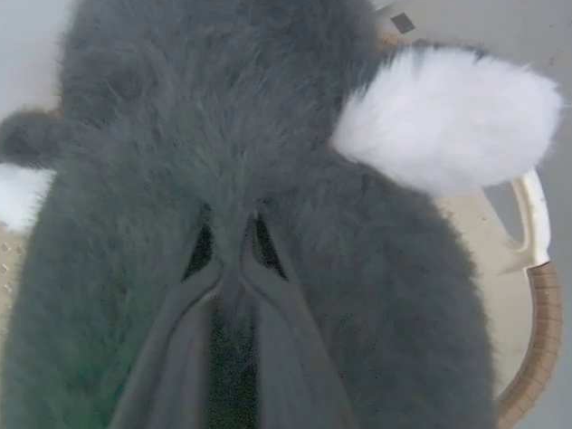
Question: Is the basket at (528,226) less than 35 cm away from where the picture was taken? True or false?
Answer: True.

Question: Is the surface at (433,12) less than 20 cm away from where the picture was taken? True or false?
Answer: False.

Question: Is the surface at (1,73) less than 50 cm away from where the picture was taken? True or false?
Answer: True.

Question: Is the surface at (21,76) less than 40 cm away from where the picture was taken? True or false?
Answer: True.

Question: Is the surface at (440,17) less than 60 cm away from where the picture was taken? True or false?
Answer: True.

